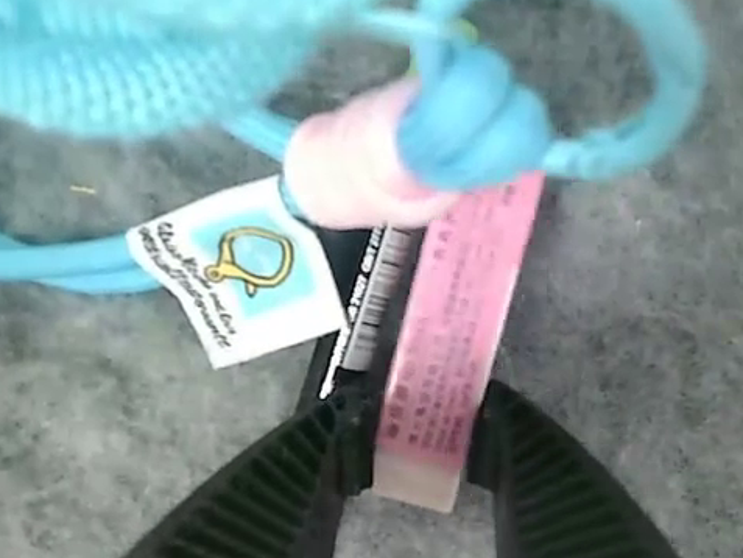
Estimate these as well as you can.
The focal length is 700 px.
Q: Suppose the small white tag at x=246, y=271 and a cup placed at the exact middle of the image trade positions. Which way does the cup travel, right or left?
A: Left.
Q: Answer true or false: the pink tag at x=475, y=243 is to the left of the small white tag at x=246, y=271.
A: False.
